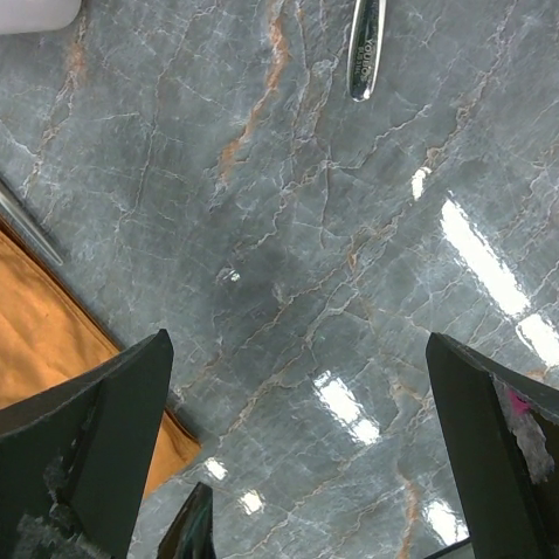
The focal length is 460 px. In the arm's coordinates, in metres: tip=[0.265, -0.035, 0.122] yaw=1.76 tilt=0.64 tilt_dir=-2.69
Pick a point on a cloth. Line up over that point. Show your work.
Cloth: at (14, 336)
Where the gripper would land: (337, 268)
Offset right in the picture ≈ -0.215 m
Offset up in the picture ≈ -0.055 m
Picture right, in the arm's axes = (cos(yaw), sin(yaw)) = (cos(1.76), sin(1.76)) = (-0.188, 0.982)
Picture up, in the arm's axes = (-sin(yaw), cos(yaw)) = (-0.982, -0.188)
Move = offset right · picture right + offset up · picture up = -0.215 · (-0.188, 0.982) + (-0.055) · (-0.982, -0.188) = (0.094, -0.201) m
New position = tip + move = (0.265, -0.035) + (0.094, -0.201) = (0.359, -0.236) m
Distance to move = √(0.094² + (-0.201)²) = 0.222 m
Lined up before the move (within 0.02 m)? 0.222 ≥ 0.02, so no
